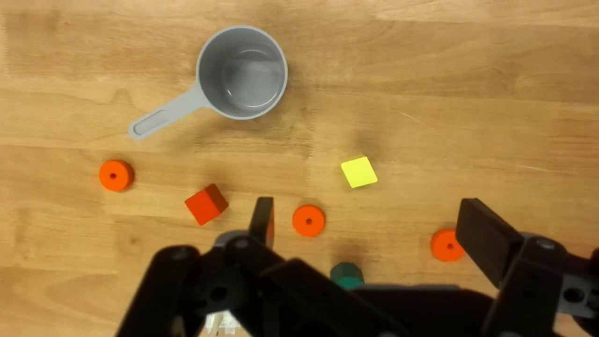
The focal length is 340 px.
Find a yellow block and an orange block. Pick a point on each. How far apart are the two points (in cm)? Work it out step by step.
Yellow block: pixel (360, 172), depth ≈ 35.0 cm
Orange block: pixel (203, 205), depth ≈ 36.6 cm
Difference across the image ≈ 16.8 cm
Depth difference = 36.6 - 35.0 = 1.6 cm
Straight-line distance = sqrt(difference across the image^2 + depth difference^2) = sqrt(16.8^2 + 1.6^2) = 16.9 cm
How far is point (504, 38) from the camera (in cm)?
35.8
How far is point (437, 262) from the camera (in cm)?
39.6
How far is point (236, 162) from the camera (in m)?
0.391
